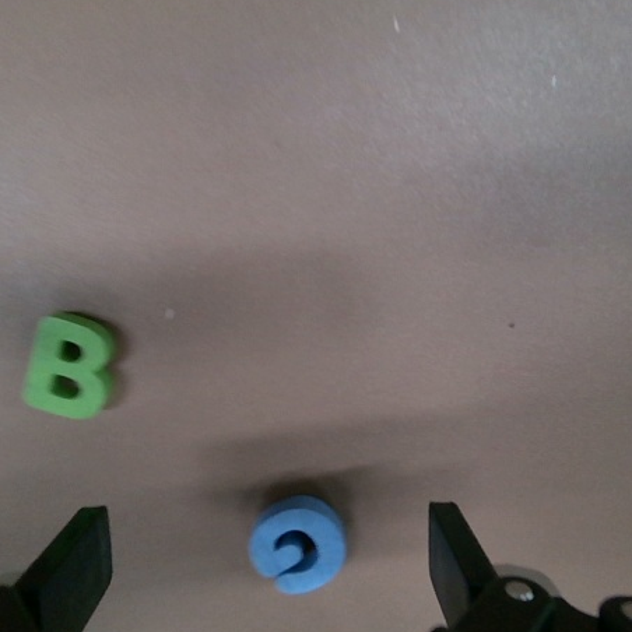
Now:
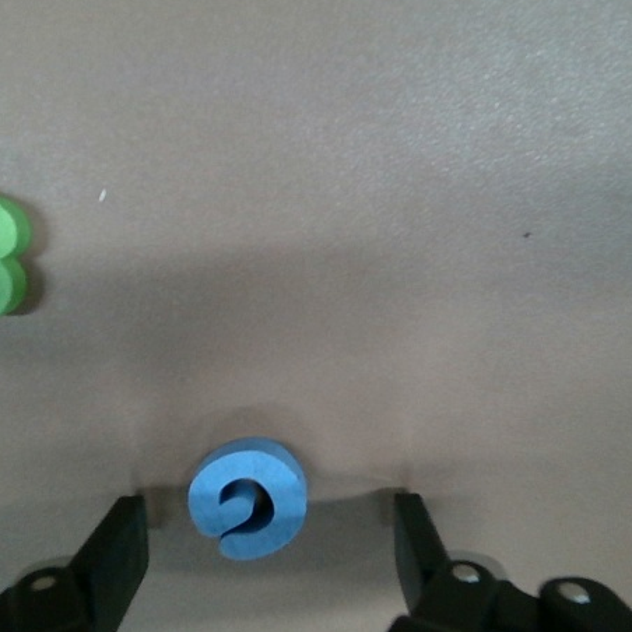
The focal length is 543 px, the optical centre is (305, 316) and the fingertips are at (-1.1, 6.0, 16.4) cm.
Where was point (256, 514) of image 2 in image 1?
[305, 557]
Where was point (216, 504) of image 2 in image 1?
[271, 551]
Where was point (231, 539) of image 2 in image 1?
[285, 577]
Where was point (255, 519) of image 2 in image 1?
[304, 561]
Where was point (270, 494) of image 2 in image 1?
[315, 542]
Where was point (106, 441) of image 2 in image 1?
[180, 504]
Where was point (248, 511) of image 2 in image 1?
[298, 555]
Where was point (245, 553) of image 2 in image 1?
[297, 587]
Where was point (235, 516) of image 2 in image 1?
[288, 560]
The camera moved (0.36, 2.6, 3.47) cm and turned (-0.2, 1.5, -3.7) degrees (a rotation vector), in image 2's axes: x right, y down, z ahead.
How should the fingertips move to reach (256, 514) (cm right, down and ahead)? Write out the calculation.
In image 1: (305, 557)
Lens distortion: small
Corrected for the turn = (305, 557) rotated by (0.2, -1.5, 3.7) degrees = (275, 554)
Parallax in y = 554 - 514 = 40 px
Pixels from centre = 554 - 316 = 238 px
Depth = (focal length × move down - pixels from centre × move ahead) / parallax = (543 × 2.6 - 238 × 3.47) / 40 = (1411.8 - 825.86) / 40 = 585.94 / 40 = 14.6 cm
Right of the camera = (x - centre x) × depth / focal length = (256 - 305) × 14.6 / 543 = -1.3 cm
Down from the camera = (y - centre y) × depth / focal length = (514 - 316) × 14.6 / 543 = 5.3 cm
Offset = (right, down, depth) - fingertips = (-1.3, 5.3, 14.6) - (-1.1, 6.0, 16.4) = (-0.2, -0.7, -1.8) cm
Between the fingers? yes
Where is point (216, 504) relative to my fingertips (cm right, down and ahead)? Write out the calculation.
In image 1: (271, 551)
Lens distortion: small
Corrected for the turn = (271, 551) rotated by (0.2, -1.5, 3.7) degrees = (242, 546)
Parallax in y = 546 - 504 = 42 px
Pixels from centre = 546 - 316 = 230 px
Depth = (focal length × move down - pixels from centre × move ahead) / parallax = (543 × 2.6 - 230 × 3.47) / 42 = (1411.8 - 798.1) / 42 = 613.7 / 42 = 14.6 cm
Right of the camera = (x - centre x) × depth / focal length = (216 - 305) × 14.6 / 543 = -2.4 cm
Down from the camera = (y - centre y) × depth / focal length = (504 - 316) × 14.6 / 543 = 5.1 cm
Offset = (right, down, depth) - fingertips = (-2.4, 5.1, 14.6) - (-1.1, 6.0, 16.4) = (-1.3, -0.9, -1.8) cm
Between the fingers? maybe
